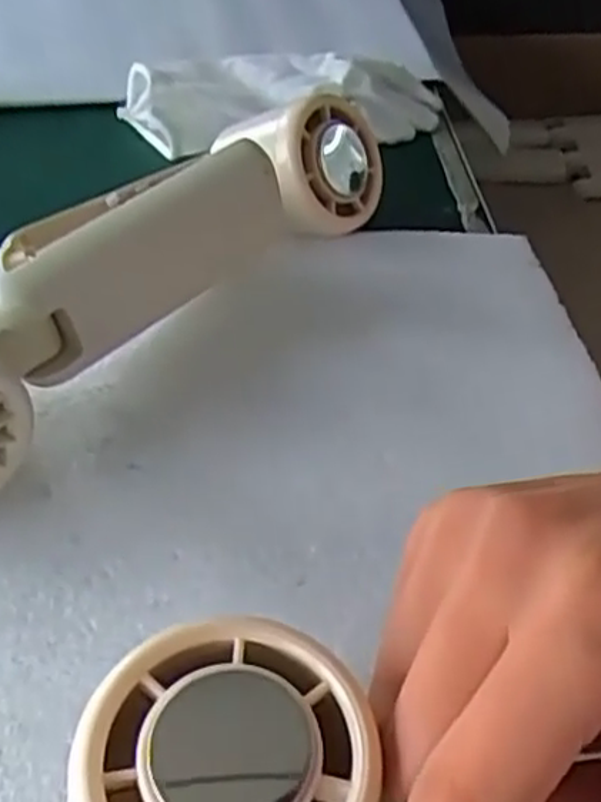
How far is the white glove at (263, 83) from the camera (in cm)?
46.5
